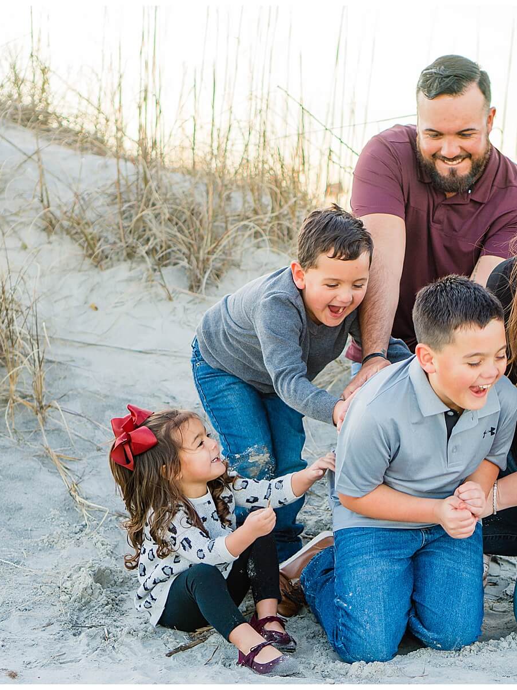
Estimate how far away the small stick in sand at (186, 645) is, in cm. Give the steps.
Opposite edges: (167, 657), (210, 632)
Actual size ≈ 15.7 cm
Size in the image = √((210 - 167)² + (657 - 632)²) = 50 px
Focal length ≈ 850 px
Distance = focal length · actual size / size in the image = 850 · 15.7 / 50 = 266.9 cm
